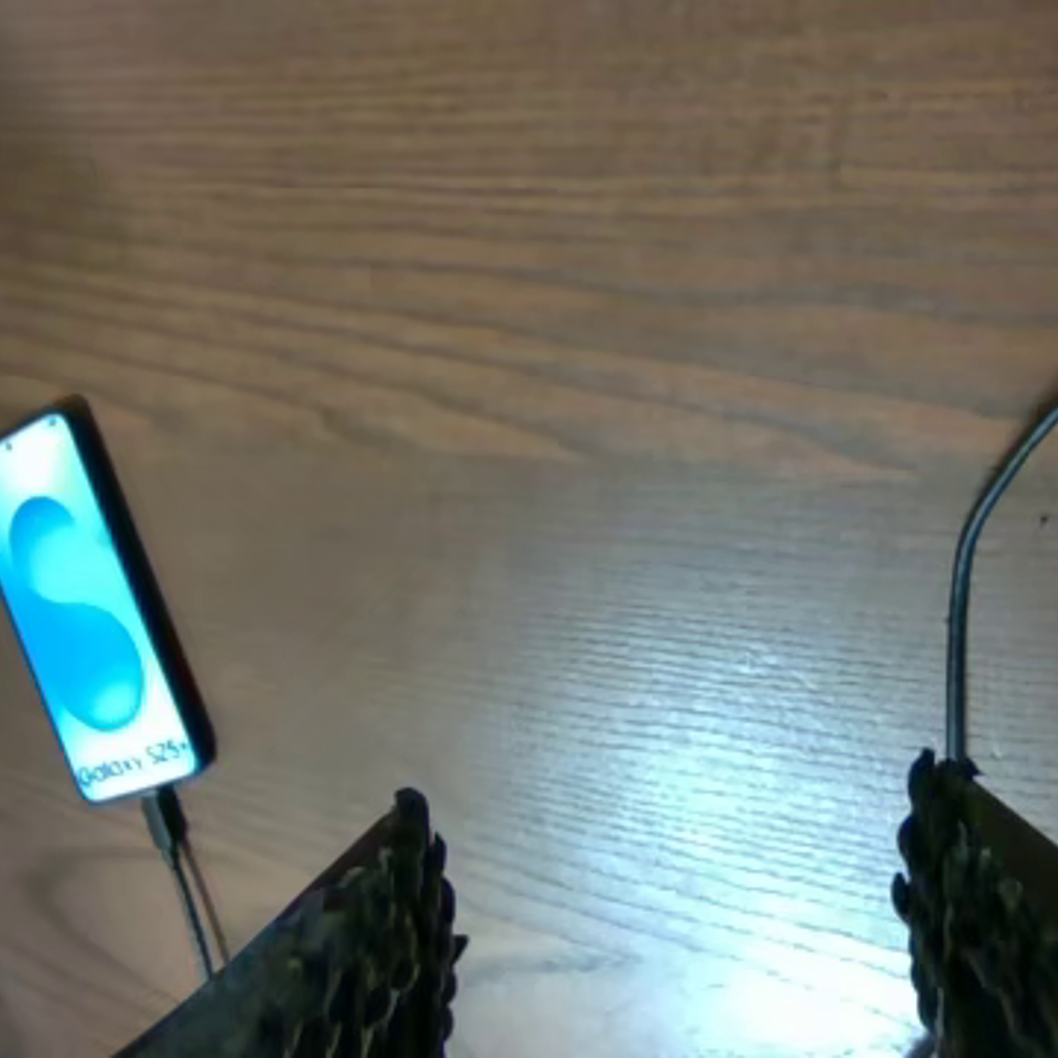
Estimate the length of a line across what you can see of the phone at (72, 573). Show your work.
Actual size: about 15.7 cm
Endpoints: (17, 426), (153, 786)
Size in pixels = sqrt((153 - 17)^2 + (786 - 426)^2) = 385 px
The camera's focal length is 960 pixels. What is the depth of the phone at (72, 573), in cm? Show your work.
Depth = focal length * actual size / size in pixels = 960 * 15.7 / 385 = 39.1 cm
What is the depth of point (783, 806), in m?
0.31
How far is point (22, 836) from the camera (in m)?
0.43
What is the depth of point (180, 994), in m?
0.42
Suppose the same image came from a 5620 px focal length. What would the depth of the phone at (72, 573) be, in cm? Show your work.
Depth = focal length * actual size / size in pixels = 5620 * 15.7 / 385 = 229.2 cm
